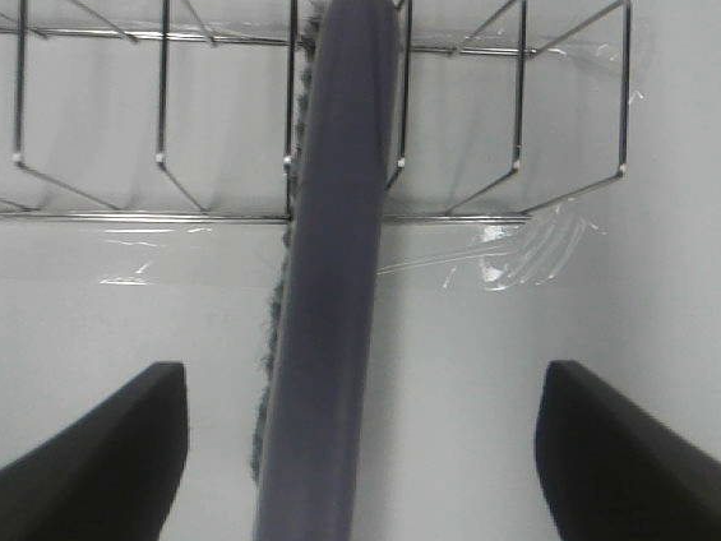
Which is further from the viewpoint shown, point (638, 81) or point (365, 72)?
point (638, 81)

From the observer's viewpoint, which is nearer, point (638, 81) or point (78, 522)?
point (78, 522)

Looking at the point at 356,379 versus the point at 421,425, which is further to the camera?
the point at 421,425

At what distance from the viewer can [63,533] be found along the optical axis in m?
0.074

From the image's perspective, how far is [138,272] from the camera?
299 millimetres

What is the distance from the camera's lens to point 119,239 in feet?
0.976

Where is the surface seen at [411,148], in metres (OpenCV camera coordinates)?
(0.025, -0.060, 0.310)

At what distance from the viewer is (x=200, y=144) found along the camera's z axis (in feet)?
0.987

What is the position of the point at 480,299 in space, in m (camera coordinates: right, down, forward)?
(0.059, 0.014, 0.315)

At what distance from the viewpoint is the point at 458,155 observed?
12.29 inches

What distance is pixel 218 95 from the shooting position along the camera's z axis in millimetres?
301

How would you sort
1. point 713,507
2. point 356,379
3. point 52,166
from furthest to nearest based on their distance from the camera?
point 52,166
point 356,379
point 713,507

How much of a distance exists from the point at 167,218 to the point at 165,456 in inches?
8.18

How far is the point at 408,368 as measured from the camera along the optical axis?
1.025ft

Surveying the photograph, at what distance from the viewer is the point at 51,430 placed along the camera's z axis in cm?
29.6

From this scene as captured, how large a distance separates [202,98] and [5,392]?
6.31 inches

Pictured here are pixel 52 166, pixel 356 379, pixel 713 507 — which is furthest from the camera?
pixel 52 166

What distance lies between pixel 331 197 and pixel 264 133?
9.5 cm

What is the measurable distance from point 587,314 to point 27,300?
26.6 cm

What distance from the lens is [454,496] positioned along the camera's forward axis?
31.5 centimetres

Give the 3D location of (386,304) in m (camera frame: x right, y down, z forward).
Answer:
(0.012, 0.016, 0.310)

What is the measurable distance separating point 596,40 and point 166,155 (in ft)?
0.719

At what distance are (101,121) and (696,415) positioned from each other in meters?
0.323
